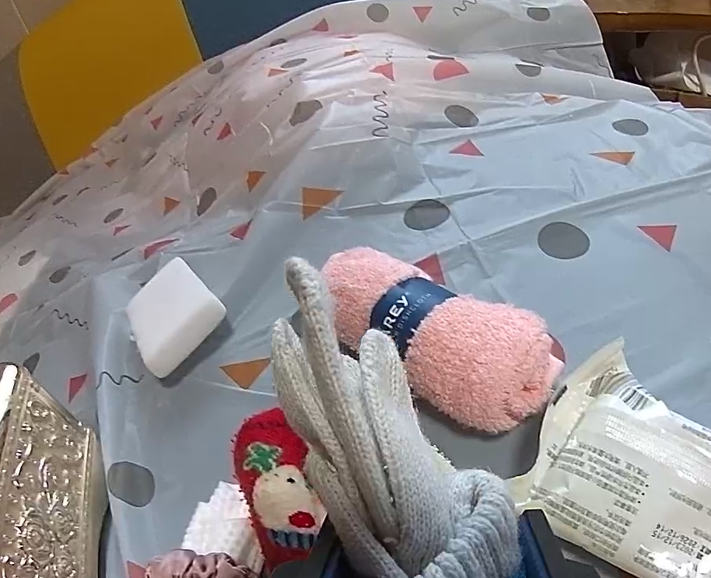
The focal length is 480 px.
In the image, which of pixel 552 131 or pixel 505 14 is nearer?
pixel 552 131

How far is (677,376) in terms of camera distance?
17.8cm

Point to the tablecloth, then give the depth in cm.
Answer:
(600, 161), 31.1 cm

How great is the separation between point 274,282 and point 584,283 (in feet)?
0.621

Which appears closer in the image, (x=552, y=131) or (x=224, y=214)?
(x=552, y=131)

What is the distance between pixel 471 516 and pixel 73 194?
81.9 cm

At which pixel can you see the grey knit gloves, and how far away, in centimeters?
(399, 495), 8.5 centimeters

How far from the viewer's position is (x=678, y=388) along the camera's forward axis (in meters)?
0.174

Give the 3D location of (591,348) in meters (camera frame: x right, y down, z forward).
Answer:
(0.111, 0.025, 0.204)

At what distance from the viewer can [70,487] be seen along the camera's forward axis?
200 millimetres

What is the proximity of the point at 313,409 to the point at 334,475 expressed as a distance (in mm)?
14

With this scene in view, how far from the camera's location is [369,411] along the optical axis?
0.094m

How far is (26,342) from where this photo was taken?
407 mm

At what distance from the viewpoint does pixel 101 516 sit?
8.37 inches

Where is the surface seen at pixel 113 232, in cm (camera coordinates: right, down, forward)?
(-29.9, -8.3, 53.7)

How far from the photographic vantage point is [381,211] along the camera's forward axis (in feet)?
1.080

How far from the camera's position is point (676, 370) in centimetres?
18.0

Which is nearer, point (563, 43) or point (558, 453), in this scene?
point (558, 453)

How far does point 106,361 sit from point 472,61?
0.427m
